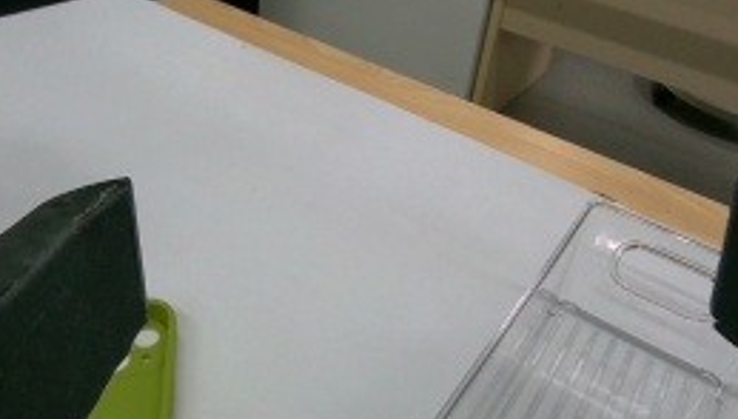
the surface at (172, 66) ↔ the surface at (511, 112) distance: 146 centimetres
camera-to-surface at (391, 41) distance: 172 centimetres
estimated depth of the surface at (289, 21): 191 centimetres
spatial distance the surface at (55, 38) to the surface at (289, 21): 142 centimetres
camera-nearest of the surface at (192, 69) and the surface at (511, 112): the surface at (192, 69)
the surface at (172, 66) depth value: 54 centimetres
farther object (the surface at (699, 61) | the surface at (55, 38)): the surface at (699, 61)
